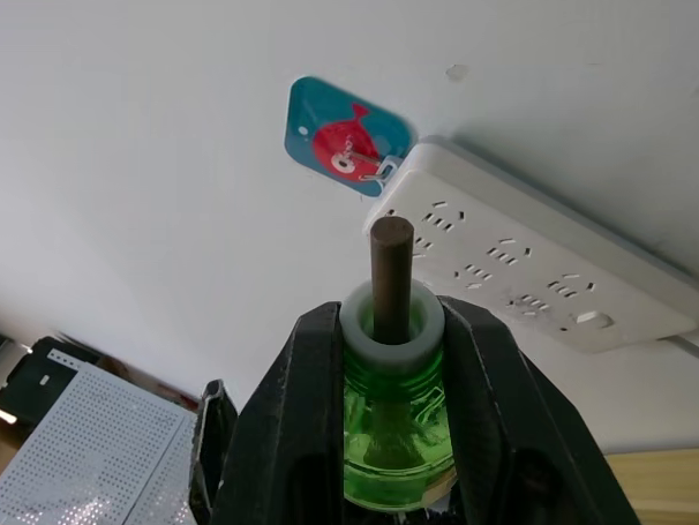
(1) What's the distance from my viewpoint to the surface at (389, 237) (cm)? Tell me briefly.
Solution: 7.1cm from the camera.
(2) depth of the surface at (414, 399)
[cm] Tell me briefly.
Solution: 8.7cm.
(3) distance camera the green bottle at (388, 424)
[cm] Tell me briefly.
Solution: Looks like 9.2cm.
